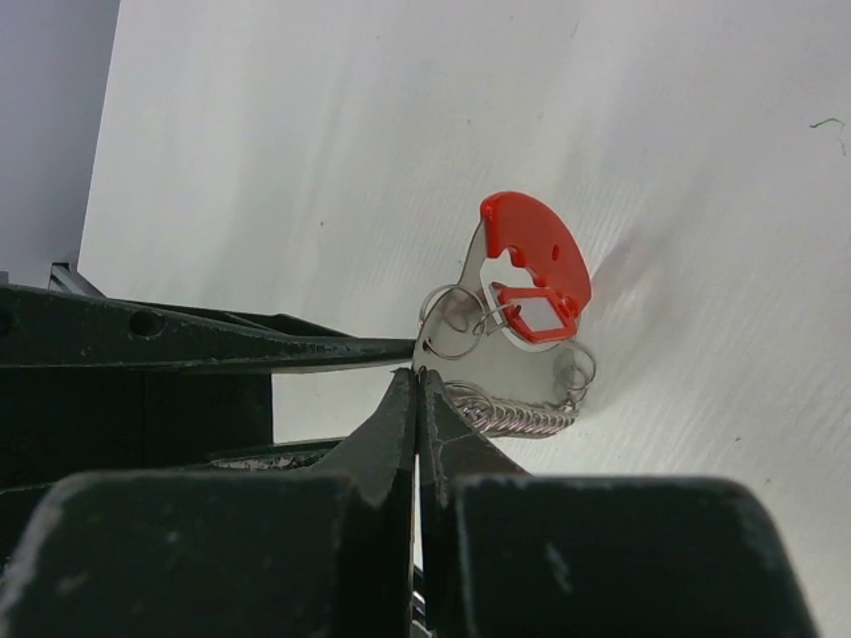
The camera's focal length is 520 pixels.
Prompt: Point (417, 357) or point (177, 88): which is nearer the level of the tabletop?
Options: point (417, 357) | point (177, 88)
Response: point (177, 88)

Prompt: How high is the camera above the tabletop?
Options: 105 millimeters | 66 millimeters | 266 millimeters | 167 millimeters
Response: 266 millimeters

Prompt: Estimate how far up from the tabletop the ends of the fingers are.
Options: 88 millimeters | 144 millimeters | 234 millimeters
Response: 144 millimeters

